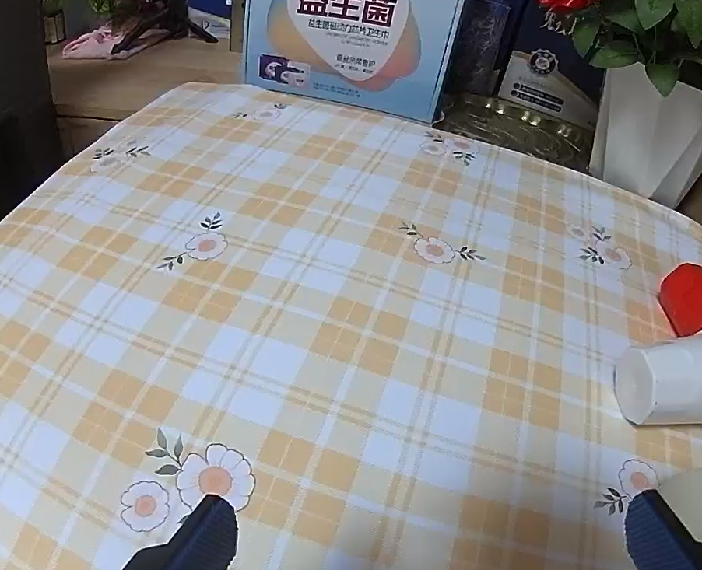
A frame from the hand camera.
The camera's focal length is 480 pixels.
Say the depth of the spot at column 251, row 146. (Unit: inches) 16.9 in
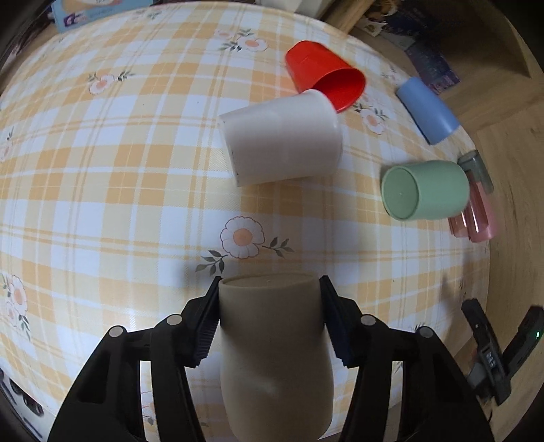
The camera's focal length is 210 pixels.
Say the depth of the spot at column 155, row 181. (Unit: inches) 5.0 in
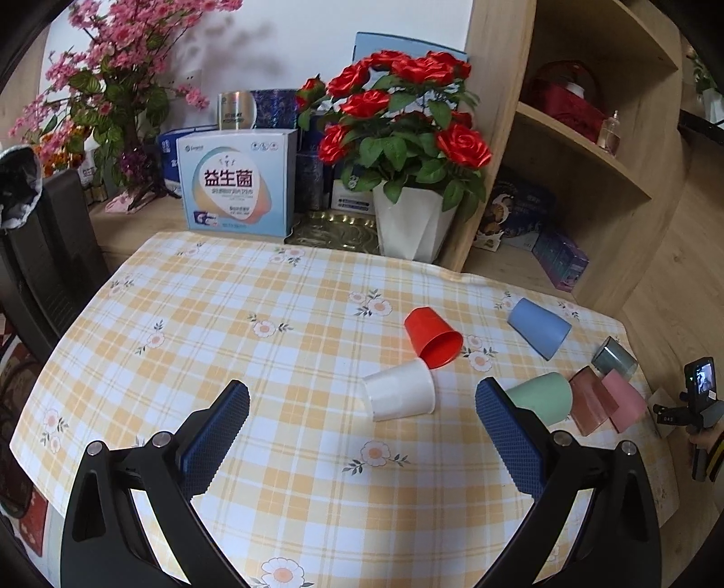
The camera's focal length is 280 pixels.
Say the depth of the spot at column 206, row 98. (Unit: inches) 19.0 in
